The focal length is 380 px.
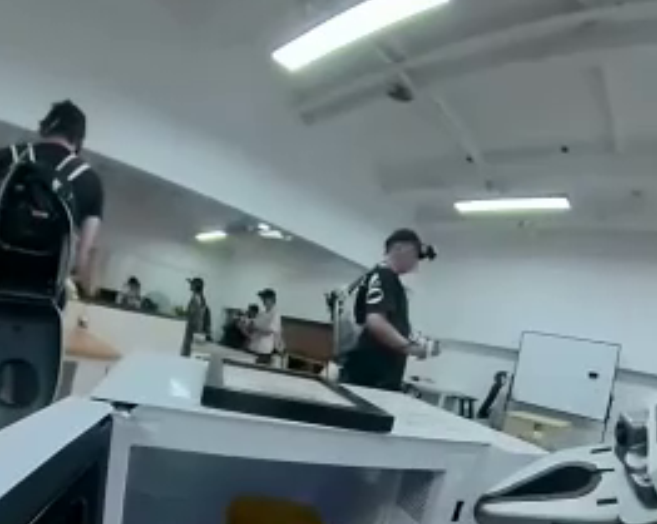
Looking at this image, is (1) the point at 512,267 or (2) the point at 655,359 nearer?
(2) the point at 655,359

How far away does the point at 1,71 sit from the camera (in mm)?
2236

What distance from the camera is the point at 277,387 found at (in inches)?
12.56

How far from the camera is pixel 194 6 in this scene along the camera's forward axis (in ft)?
9.96

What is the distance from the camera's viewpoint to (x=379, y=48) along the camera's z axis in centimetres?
248.7

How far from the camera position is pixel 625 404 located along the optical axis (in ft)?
11.84

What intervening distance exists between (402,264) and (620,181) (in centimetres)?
295.8

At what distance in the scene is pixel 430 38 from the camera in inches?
119.29

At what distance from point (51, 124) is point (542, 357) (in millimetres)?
5182

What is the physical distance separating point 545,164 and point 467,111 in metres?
1.04

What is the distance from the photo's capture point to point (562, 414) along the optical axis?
399.2 centimetres

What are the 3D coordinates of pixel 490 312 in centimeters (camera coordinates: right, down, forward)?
(224.7, 63.5, 504.4)

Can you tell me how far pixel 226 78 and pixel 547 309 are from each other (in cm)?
456.9

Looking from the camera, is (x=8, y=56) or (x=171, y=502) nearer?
(x=171, y=502)

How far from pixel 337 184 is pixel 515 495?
4.60m

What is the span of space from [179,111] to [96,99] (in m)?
0.73

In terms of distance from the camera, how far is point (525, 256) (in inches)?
195.12

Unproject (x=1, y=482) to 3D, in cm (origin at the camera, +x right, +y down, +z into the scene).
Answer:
(-11.6, 7.2, 9.1)

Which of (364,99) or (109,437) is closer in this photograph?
(109,437)

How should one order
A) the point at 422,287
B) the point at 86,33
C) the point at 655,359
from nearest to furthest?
1. the point at 86,33
2. the point at 655,359
3. the point at 422,287

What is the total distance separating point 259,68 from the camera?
375.3 cm

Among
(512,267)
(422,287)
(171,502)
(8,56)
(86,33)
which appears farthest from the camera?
(422,287)

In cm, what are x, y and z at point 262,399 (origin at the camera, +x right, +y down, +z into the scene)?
(-4.9, 10.0, 26.1)
